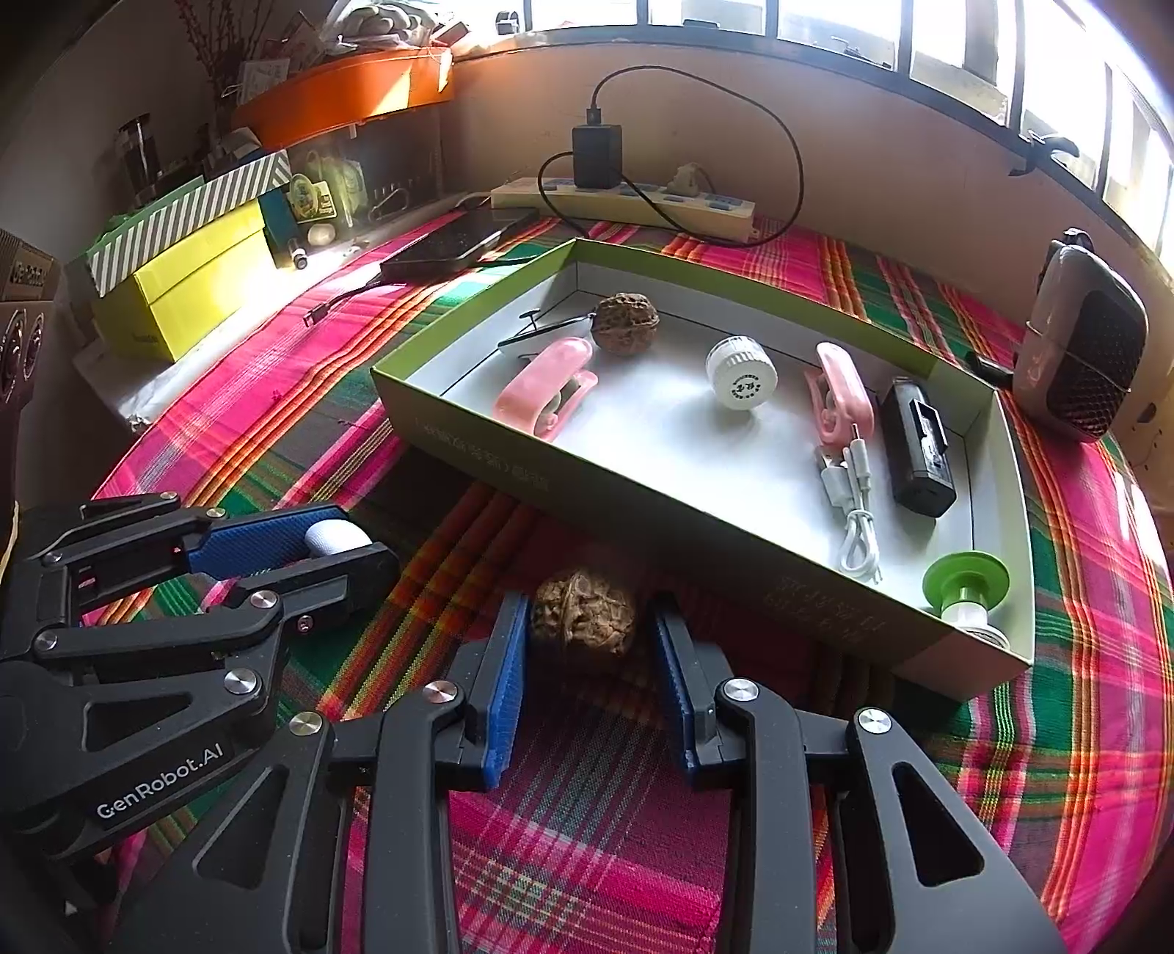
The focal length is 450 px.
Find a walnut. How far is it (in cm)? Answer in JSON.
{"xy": [625, 319], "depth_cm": 19.0}
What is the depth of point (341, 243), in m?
0.39
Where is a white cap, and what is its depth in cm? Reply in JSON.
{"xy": [739, 372], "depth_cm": 16.6}
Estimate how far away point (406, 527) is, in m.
0.15
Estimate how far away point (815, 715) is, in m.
0.07
